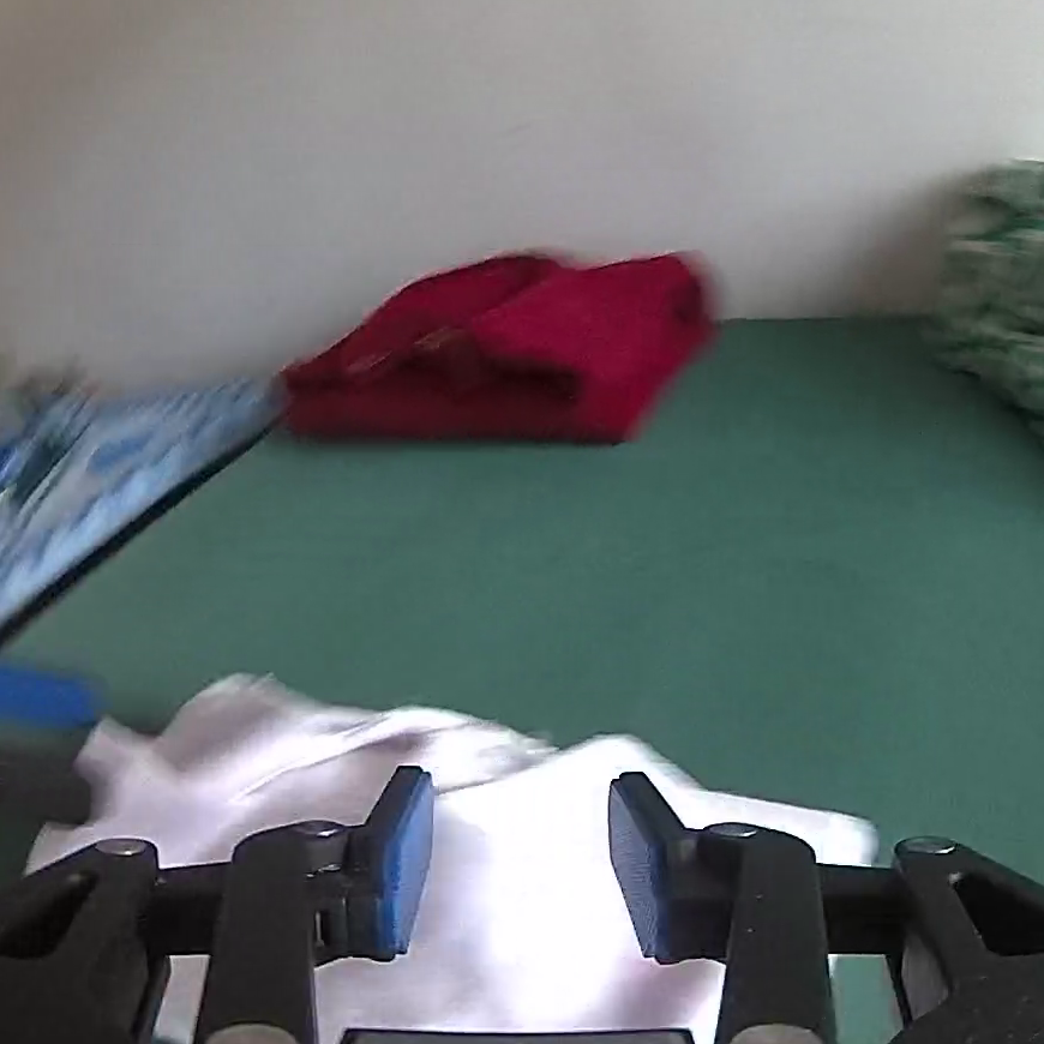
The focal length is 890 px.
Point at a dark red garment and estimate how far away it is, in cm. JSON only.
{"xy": [539, 348], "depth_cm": 47.6}
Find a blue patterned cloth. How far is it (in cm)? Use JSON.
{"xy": [12, 499], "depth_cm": 80.9}
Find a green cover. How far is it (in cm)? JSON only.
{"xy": [839, 586], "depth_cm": 33.9}
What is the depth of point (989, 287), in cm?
42.9
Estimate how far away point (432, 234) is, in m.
0.706
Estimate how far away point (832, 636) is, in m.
0.317
